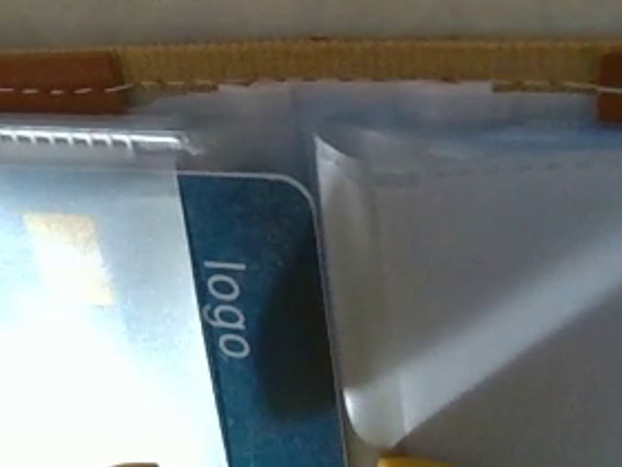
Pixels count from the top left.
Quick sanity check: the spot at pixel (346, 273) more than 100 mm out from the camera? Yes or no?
no
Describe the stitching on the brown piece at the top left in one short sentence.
It has a line of pale, dashed stitches along its lower edge.
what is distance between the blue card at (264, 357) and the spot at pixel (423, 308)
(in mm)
about 18 mm
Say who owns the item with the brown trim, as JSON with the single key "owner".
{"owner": "can't tell from the photo"}
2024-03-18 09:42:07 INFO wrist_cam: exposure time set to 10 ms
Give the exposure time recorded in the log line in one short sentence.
The exposure time was set to 10 ms.
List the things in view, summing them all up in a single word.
Cardholder
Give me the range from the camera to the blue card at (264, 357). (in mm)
about 89 mm
